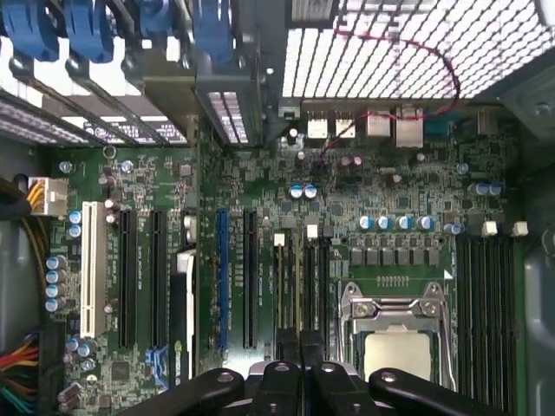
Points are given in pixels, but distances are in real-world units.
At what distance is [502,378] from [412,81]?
0.20m

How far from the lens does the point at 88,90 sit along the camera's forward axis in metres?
0.14

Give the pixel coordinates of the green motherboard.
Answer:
[260,186]

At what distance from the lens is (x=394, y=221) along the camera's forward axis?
0.764 ft

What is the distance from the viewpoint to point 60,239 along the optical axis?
0.23 metres

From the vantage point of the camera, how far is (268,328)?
228mm

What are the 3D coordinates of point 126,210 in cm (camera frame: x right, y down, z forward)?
(-9.7, -0.2, 22.1)

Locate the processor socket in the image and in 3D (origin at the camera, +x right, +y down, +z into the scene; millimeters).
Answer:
(394, 346), at (77, 87, 223)

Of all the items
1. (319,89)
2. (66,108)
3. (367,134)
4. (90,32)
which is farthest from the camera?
(367,134)

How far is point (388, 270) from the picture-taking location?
23.2 cm

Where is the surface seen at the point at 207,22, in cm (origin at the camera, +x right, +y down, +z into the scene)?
(-2.1, -6.0, 10.7)

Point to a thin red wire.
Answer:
(453, 78)

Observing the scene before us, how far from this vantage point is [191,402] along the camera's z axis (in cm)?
8.9

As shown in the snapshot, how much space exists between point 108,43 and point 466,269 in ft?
0.78

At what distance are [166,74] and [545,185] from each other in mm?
231

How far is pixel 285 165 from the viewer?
0.23 metres

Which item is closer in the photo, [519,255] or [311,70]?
[311,70]

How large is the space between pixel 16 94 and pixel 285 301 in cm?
18.1

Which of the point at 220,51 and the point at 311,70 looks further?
the point at 311,70

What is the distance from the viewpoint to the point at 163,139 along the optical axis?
0.713 feet
